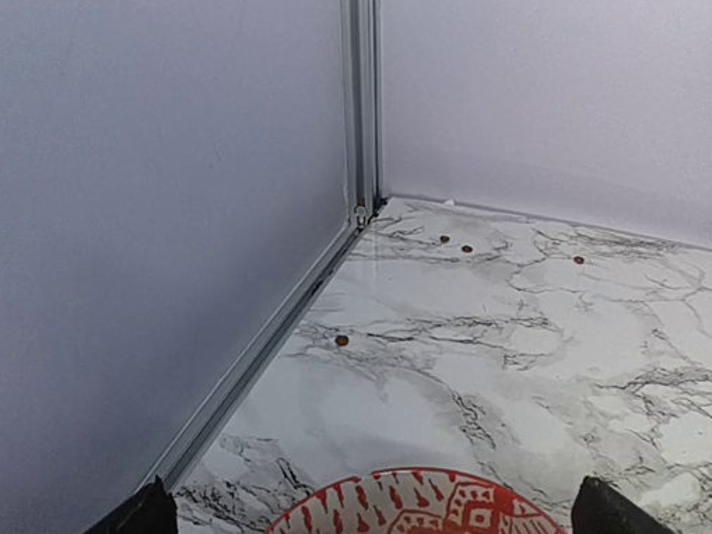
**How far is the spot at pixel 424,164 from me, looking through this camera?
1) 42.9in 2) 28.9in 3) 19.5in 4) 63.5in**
3

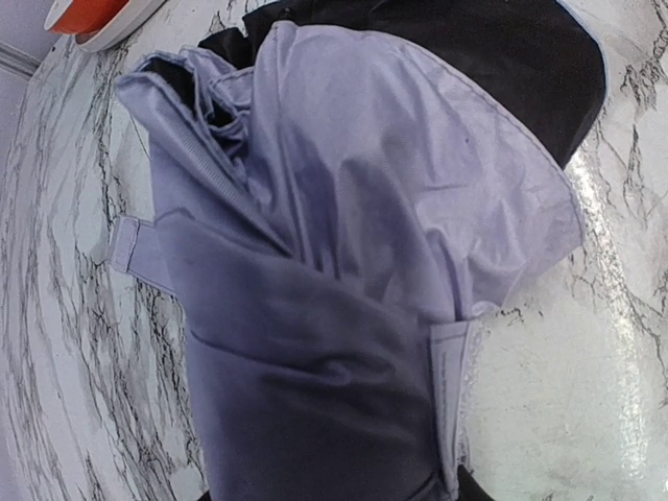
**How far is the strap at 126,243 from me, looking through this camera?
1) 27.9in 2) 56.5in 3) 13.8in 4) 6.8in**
4

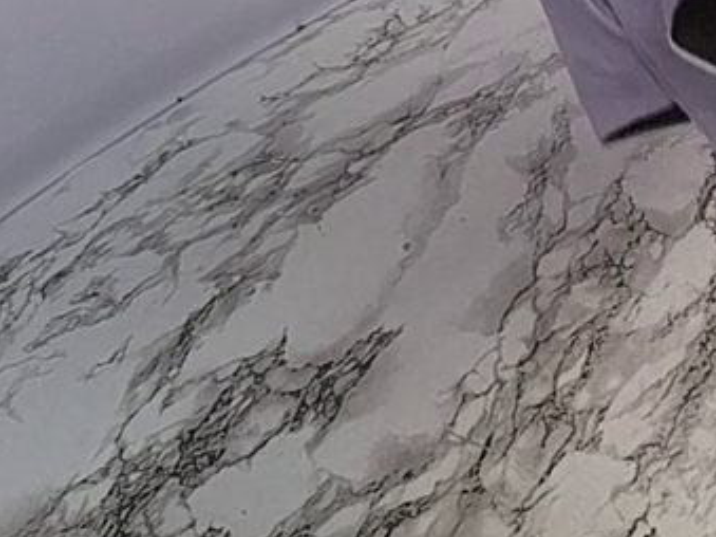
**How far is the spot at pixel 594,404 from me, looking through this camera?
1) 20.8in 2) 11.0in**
2

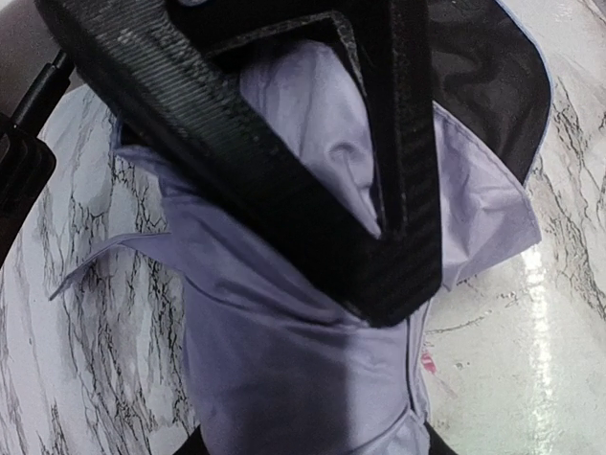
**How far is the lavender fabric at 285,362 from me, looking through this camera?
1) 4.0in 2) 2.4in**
2

